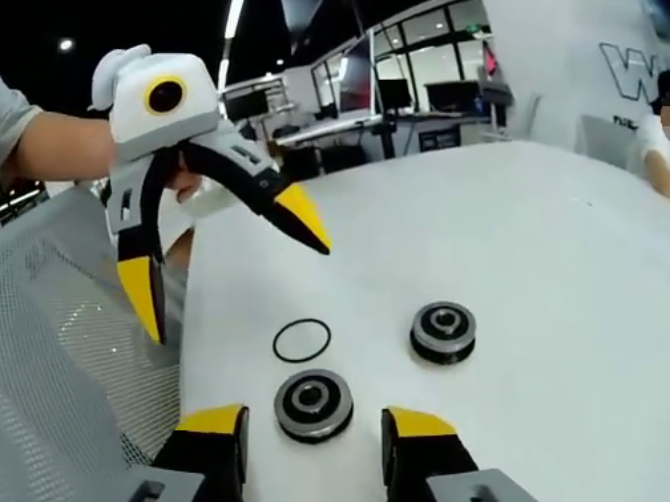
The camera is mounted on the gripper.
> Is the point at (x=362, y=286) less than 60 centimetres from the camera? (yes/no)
yes
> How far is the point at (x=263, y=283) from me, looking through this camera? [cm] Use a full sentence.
In this image, the depth of the point at (x=263, y=283) is roughly 26.8 centimetres.
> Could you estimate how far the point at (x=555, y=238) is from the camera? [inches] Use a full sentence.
The camera sees the point at (x=555, y=238) at a depth of 10.0 inches.
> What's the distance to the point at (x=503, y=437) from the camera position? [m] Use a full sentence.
The range from the camera to the point at (x=503, y=437) is 0.104 metres.
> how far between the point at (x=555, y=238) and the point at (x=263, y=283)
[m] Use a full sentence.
A straight line from the point at (x=555, y=238) to the point at (x=263, y=283) would be 0.330 metres long.
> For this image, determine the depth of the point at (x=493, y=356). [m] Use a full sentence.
Relative to the camera, the point at (x=493, y=356) sits at a depth of 0.151 metres.
